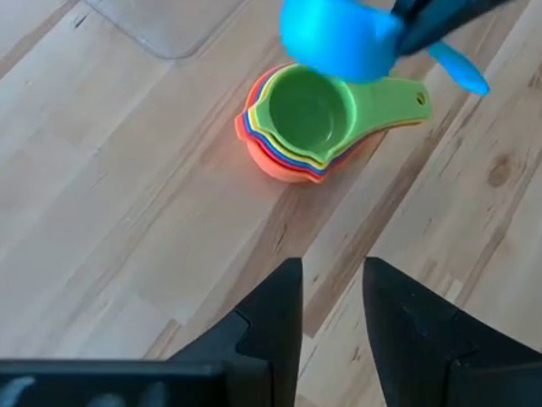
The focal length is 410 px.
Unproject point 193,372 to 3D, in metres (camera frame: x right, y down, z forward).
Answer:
(-0.007, 0.015, 0.036)

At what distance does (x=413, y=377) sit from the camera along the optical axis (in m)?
0.07

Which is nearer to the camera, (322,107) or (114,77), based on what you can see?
(322,107)

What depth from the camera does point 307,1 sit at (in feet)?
0.54

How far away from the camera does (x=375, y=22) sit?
161mm

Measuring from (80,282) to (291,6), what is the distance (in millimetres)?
248

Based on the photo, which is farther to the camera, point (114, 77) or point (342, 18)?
point (114, 77)

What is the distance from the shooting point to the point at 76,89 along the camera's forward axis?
33.0cm

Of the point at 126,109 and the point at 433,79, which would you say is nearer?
the point at 126,109

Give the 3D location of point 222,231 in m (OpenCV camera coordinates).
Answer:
(-0.038, 0.022, 0.330)

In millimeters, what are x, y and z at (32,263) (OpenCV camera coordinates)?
(-173, 43, 309)

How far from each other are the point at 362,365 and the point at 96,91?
0.30m

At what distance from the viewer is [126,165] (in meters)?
0.33

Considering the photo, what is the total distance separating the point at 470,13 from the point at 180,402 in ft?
0.57

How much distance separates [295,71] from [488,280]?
0.816ft

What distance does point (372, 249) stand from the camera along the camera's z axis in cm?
34.4

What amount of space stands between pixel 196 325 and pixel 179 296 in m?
0.03

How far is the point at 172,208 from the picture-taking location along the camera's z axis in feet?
1.07

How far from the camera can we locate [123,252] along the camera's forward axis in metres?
0.32

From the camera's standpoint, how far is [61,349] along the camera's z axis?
0.30m

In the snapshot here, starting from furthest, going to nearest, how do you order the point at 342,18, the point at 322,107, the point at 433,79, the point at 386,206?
the point at 433,79 → the point at 386,206 → the point at 322,107 → the point at 342,18

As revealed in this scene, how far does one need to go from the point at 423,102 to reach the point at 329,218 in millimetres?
118

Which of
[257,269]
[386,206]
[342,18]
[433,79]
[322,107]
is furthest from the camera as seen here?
[433,79]
